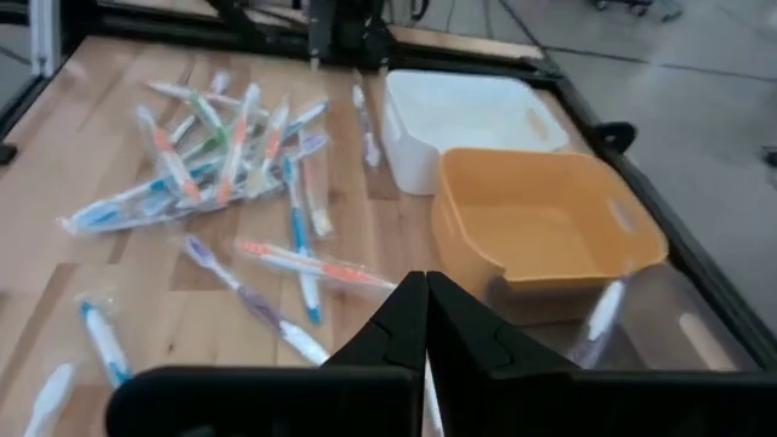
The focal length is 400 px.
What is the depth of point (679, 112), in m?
2.927
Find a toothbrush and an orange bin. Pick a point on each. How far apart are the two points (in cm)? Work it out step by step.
Toothbrush: pixel (55, 392), depth ≈ 25.2 cm
Orange bin: pixel (543, 223), depth ≈ 46.2 cm
Gap in the image plane ≈ 41.0 cm
Depth gap = 46.2 − 25.2 = 21.0 cm
Straight-line distance = √(gap in the image plane² + depth gap²) = √(41.0² + 21.0²) = 46.1 cm
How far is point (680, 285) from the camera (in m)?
0.336
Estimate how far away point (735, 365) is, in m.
0.300
